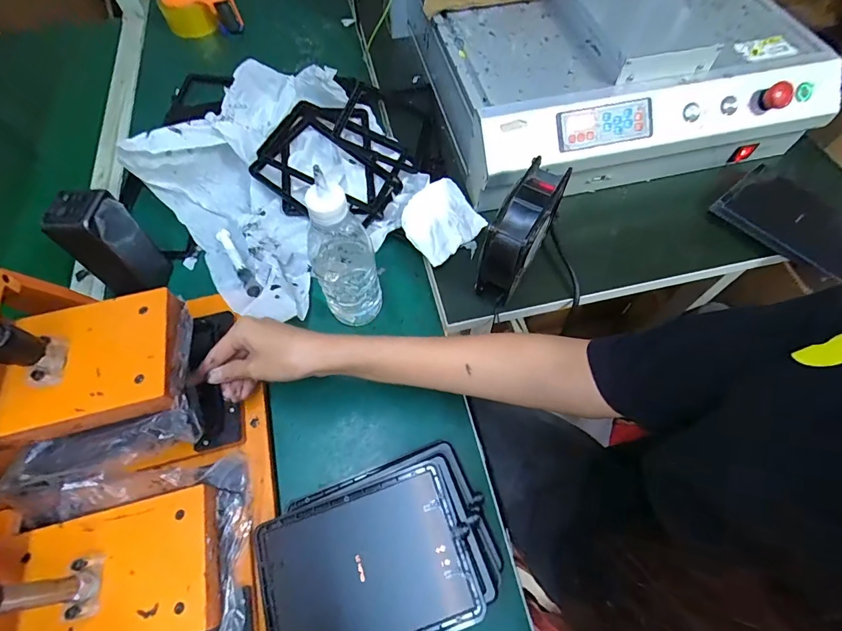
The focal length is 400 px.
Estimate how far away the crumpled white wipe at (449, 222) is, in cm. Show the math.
Edges: (424, 187), (475, 248)
Real size ≈ 10.0 cm
Apparent size = √((475 − 424)² + (248 − 187)²) = 80 px
Distance from the camera = focal length × real size ÷ apparent size = 400 × 10.0 ÷ 80 = 50.0 cm
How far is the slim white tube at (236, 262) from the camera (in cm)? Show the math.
Edges: (219, 231), (258, 296)
Real size ≈ 9.3 cm
Apparent size = √((258 − 219)² + (296 − 231)²) = 76 px
Distance from the camera = focal length × real size ÷ apparent size = 400 × 9.3 ÷ 76 = 48.9 cm
